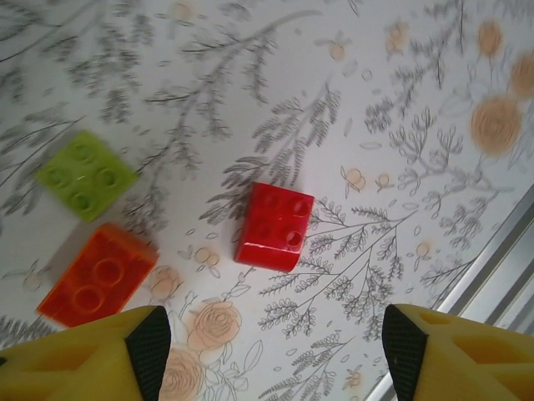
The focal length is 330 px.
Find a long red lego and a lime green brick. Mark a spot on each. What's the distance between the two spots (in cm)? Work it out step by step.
Long red lego: at (115, 261), depth ≈ 15.4 cm
Lime green brick: at (86, 175), depth ≈ 15.0 cm
Difference in the image plane ≈ 4.2 cm
Depth difference = 15.4 - 15.0 = 0.4 cm
Distance = √(difference in the image plane² + depth difference²) = √(4.2² + 0.4²) = 4.2 cm
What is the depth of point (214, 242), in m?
0.184
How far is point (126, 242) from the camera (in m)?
0.156
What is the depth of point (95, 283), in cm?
15.3
